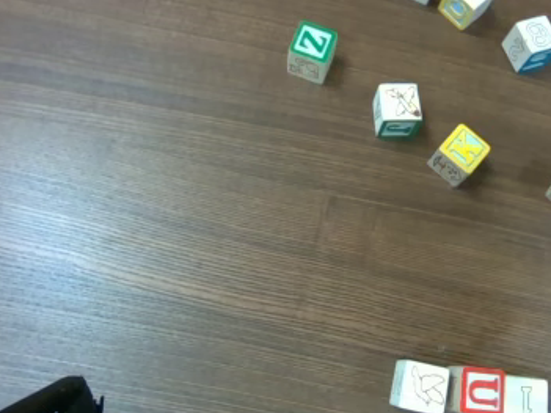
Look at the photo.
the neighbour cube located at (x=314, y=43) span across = 0.033 m
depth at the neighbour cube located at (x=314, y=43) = 0.383 m
